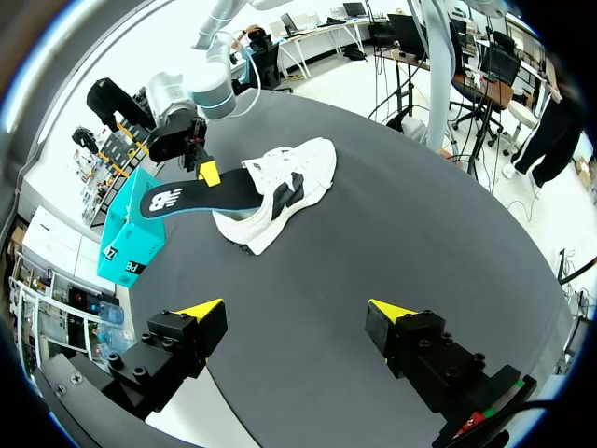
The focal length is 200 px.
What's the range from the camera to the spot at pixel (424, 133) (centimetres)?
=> 94.1 cm
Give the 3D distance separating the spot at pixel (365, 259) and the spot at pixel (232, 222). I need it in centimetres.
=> 23.0 cm
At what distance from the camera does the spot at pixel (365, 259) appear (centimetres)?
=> 30.4 cm
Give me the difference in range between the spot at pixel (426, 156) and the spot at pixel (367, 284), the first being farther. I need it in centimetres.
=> 5.6 cm
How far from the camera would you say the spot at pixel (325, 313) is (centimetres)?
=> 28.9 cm
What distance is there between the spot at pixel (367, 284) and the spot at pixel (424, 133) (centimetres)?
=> 118.0 cm
